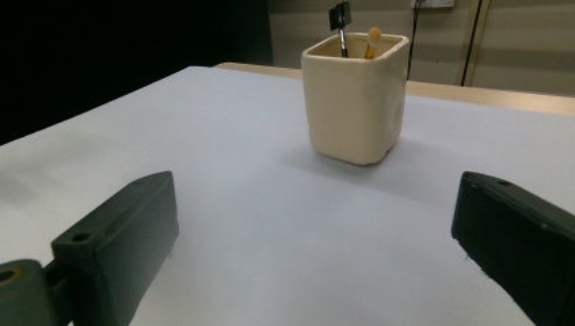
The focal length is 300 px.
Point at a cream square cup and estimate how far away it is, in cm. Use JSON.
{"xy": [354, 84], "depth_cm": 24.8}
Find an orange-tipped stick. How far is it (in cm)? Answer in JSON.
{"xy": [374, 35], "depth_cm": 21.6}
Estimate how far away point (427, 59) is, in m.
1.365
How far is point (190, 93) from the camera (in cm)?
54.4
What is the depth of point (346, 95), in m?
0.258
